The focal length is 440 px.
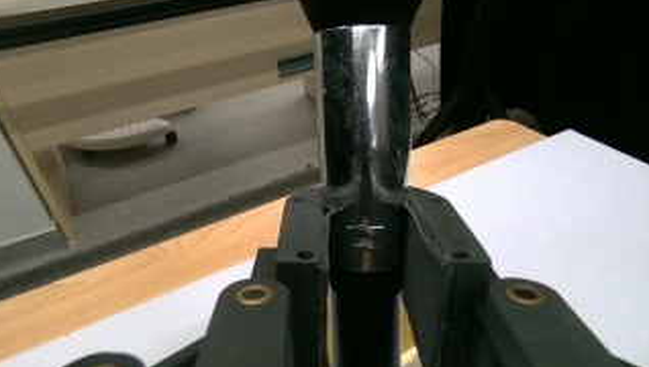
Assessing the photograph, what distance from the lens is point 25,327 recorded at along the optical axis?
1.246 ft

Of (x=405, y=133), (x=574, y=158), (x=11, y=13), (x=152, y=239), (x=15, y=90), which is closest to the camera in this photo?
(x=405, y=133)

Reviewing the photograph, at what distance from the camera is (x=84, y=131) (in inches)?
50.93

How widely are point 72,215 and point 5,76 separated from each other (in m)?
0.56

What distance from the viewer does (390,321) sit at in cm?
9.3

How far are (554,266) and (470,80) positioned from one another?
1179 millimetres

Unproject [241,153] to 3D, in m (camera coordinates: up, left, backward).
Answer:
(0.120, 0.339, -1.814)

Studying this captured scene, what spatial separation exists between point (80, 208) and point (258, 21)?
90.1 centimetres

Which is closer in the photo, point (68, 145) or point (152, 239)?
point (152, 239)

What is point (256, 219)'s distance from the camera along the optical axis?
19.29 inches

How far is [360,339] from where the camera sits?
0.306 ft

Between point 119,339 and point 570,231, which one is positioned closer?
point 119,339

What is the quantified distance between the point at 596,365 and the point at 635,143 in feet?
4.72

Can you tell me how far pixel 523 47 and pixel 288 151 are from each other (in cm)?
91.8

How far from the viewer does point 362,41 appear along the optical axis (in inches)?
3.39

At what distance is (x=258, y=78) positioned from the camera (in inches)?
58.01

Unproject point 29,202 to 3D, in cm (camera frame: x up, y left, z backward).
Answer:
(-5.7, 87.0, -128.5)

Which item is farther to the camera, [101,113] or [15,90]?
[101,113]

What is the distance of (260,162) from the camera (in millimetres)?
1759

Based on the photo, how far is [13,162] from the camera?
1.21 meters

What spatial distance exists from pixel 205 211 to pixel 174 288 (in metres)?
1.14

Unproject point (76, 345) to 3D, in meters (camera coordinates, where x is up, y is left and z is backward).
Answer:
(-0.128, 0.195, -0.339)

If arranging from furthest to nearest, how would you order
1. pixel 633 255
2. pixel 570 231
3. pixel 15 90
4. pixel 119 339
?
pixel 15 90, pixel 570 231, pixel 633 255, pixel 119 339
